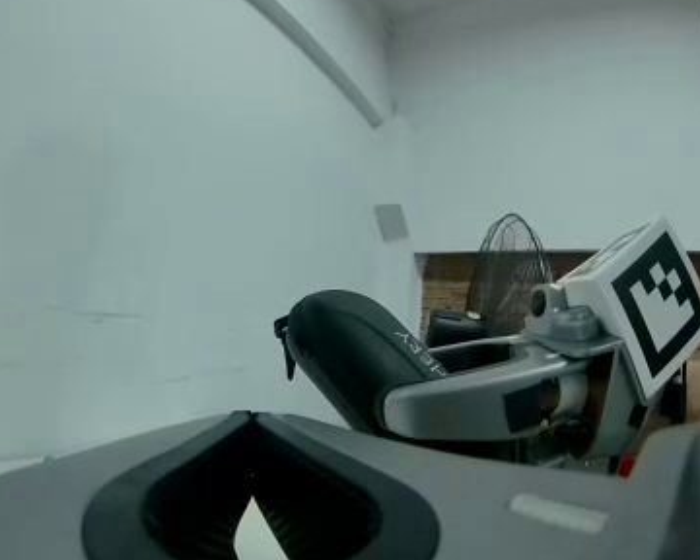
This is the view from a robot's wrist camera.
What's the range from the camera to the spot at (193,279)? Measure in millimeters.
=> ~603 mm
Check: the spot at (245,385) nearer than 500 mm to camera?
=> no
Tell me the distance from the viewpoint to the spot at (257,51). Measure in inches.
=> ~30.5 in
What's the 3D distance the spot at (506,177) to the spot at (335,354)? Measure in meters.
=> ~1.659 m
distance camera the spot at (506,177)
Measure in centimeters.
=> ~150.2 cm
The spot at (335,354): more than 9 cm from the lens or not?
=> yes
